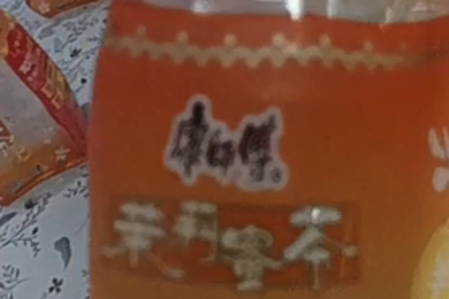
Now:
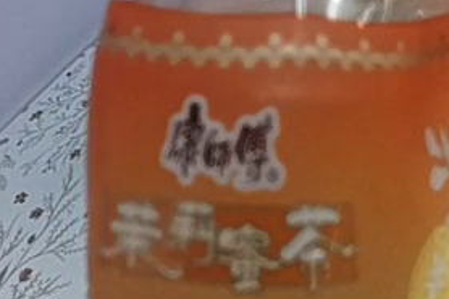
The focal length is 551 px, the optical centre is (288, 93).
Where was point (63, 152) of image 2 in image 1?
out of view
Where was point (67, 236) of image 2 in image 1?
out of view
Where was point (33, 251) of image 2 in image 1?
out of view
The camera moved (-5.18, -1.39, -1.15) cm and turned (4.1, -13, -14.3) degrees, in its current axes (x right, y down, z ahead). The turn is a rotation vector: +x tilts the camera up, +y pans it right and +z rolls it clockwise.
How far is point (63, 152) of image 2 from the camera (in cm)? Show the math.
Same point in image 1: out of view, so can't triangulate
Depth by eye ≈ 55.0 cm
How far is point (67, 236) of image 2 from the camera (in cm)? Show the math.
Same point in image 1: out of view, so can't triangulate
Depth by eye ≈ 44.9 cm
